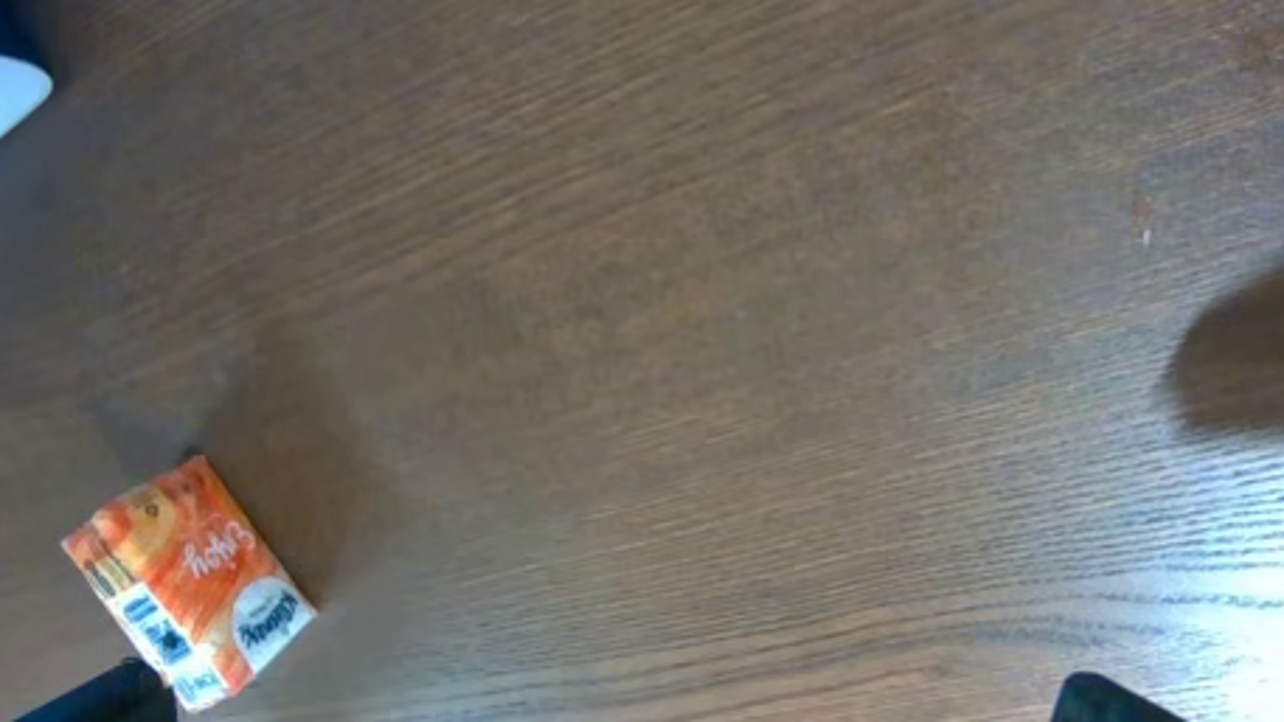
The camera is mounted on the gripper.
Tell me how long the small orange sachet located at (206, 605) is, end to end. Measure in millimeters. Leave out the unit.
74
How wide is the small orange sachet located at (206, 605) from the gripper's point of view, in millimeters? Leave out the unit.
51
